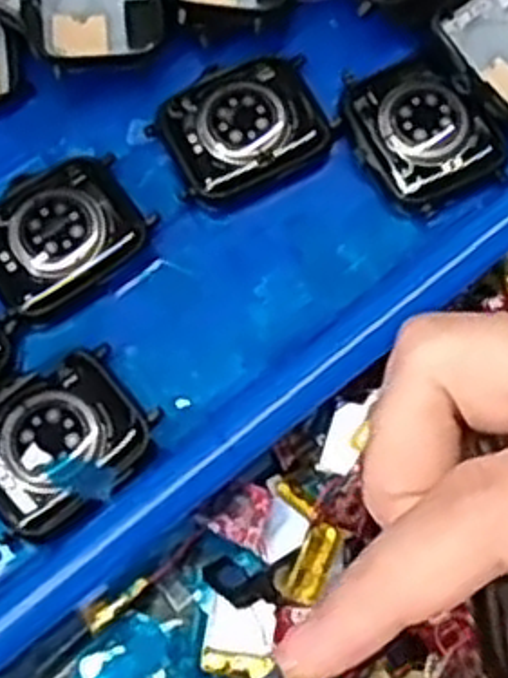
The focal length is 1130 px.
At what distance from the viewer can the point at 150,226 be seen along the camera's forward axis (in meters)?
0.300

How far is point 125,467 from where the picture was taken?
277 millimetres

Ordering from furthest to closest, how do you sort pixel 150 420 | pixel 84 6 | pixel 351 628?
pixel 84 6 → pixel 150 420 → pixel 351 628

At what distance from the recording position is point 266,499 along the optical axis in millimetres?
278

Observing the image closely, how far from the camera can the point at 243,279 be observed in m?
0.302

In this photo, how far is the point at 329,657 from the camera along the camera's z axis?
188 millimetres

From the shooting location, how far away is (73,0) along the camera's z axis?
0.314 meters

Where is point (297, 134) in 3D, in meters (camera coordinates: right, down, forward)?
(0.012, -0.056, 0.303)

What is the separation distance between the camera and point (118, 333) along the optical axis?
29.5 cm

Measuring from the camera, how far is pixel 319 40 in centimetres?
31.8

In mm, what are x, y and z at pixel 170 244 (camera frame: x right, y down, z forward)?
(-23, -26, 304)

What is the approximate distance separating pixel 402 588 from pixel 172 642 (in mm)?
114

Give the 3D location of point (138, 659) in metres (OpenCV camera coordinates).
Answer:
(-0.028, 0.078, 0.282)

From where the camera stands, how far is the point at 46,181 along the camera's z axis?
0.298m

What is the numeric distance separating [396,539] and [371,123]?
5.93 inches

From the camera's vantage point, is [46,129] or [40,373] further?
[46,129]

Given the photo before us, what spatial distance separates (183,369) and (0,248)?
0.189 ft

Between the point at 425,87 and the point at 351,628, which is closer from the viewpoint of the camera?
the point at 351,628

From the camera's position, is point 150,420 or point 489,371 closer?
point 489,371

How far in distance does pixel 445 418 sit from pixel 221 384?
0.327 ft

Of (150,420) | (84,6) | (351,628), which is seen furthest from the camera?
(84,6)

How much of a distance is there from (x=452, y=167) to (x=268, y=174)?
5.0 centimetres

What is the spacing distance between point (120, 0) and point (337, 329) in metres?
0.113
